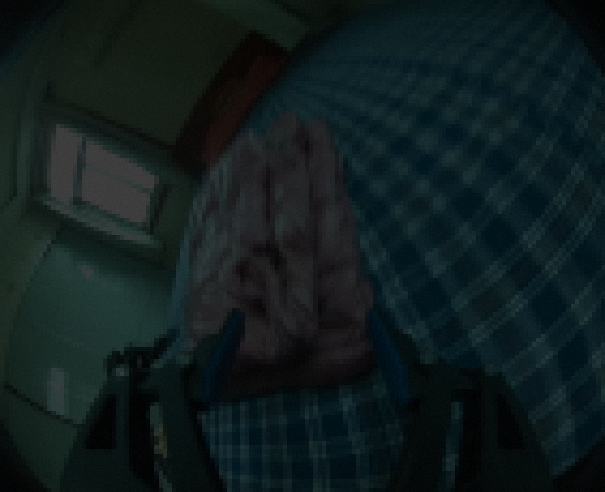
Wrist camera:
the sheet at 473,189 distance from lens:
4.7 in.
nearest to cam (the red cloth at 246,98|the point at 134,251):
The red cloth at 246,98.
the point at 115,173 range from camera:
63.4 in.
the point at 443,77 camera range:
6.1 in.
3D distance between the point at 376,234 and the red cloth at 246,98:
53.5 in.
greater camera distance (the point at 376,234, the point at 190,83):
The point at 190,83.
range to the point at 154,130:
56.3 in.
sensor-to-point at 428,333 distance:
4.7 in.
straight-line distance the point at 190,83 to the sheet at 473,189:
78.3 in.
